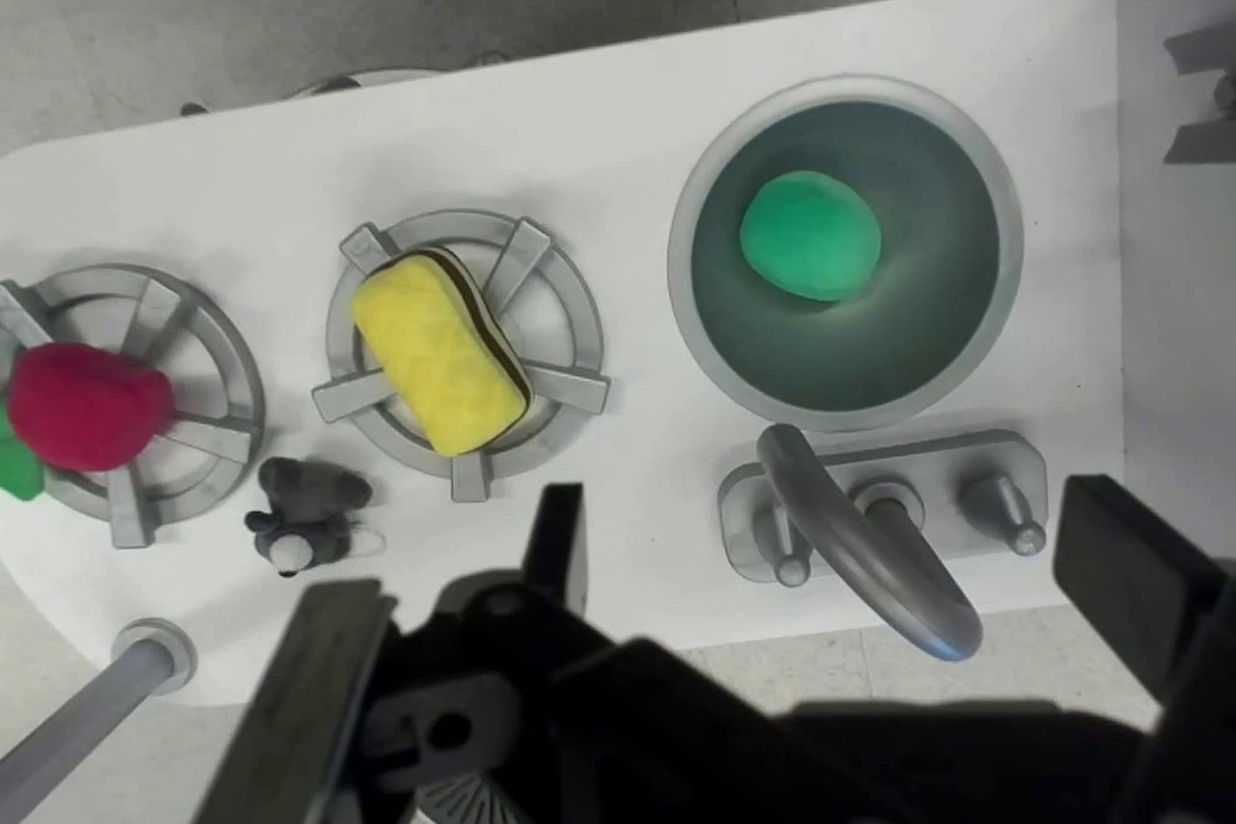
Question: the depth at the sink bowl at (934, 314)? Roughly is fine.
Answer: approx. 417 millimetres

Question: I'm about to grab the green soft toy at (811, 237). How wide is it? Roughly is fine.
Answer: approx. 67 millimetres

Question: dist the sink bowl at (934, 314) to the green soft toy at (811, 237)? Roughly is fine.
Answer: approx. 69 millimetres

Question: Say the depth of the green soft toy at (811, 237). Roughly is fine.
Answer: approx. 414 millimetres

